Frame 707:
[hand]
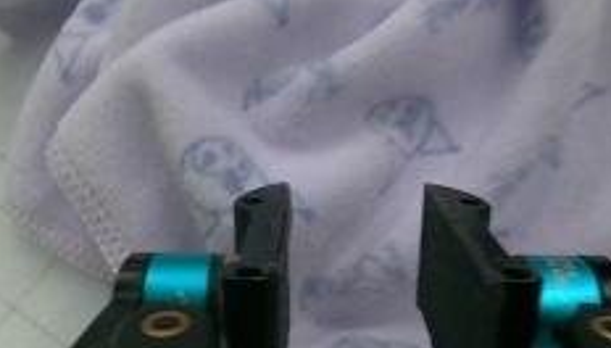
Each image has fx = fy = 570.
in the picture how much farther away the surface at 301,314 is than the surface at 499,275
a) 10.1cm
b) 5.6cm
b
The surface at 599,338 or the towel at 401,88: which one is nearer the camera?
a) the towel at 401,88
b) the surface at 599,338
b
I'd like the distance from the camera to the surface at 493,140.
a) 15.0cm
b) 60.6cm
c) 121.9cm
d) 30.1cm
a
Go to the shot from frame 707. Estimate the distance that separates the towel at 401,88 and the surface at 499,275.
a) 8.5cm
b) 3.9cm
a
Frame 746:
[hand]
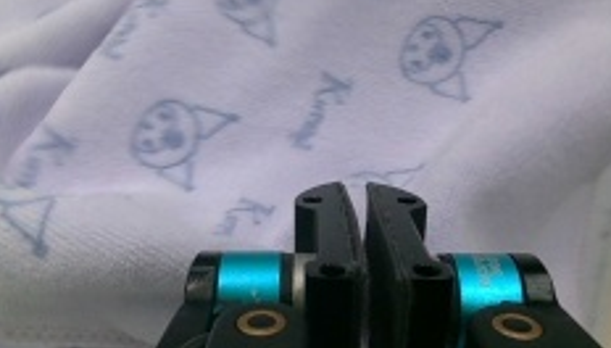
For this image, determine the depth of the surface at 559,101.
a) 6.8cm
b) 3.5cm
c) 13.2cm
c
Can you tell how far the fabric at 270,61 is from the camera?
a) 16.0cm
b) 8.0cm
a
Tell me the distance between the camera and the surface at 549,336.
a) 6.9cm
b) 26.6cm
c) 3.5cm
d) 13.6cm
a
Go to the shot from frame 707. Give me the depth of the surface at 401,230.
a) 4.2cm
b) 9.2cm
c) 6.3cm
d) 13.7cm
d
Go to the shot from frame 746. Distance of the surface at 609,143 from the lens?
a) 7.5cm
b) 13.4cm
b
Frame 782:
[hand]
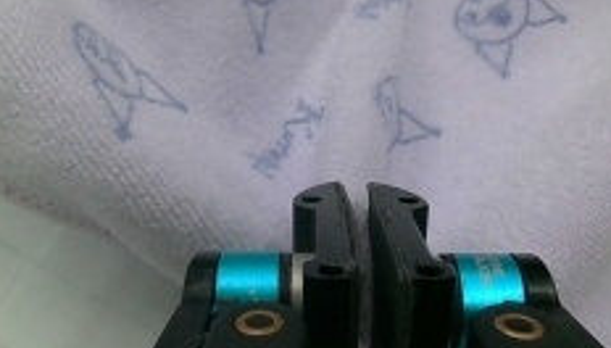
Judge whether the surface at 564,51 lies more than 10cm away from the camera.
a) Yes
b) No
a
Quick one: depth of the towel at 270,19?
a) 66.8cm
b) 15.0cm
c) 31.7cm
b
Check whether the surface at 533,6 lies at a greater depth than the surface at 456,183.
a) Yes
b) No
a
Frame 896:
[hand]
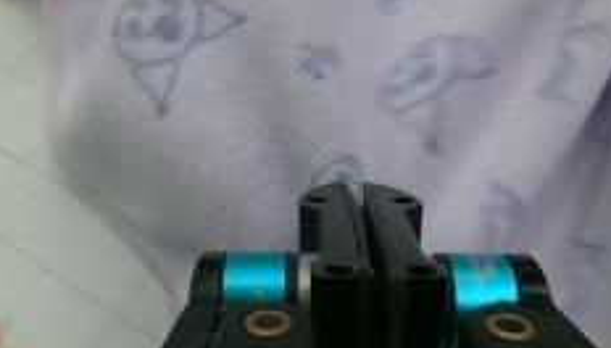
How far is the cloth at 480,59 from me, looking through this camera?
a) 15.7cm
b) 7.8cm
a
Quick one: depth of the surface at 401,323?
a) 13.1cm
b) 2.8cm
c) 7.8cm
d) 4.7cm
c
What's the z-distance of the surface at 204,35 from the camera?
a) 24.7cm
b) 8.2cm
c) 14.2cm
c
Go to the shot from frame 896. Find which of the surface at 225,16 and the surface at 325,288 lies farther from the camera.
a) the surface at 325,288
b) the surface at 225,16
b
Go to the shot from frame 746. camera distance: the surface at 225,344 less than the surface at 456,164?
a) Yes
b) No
a
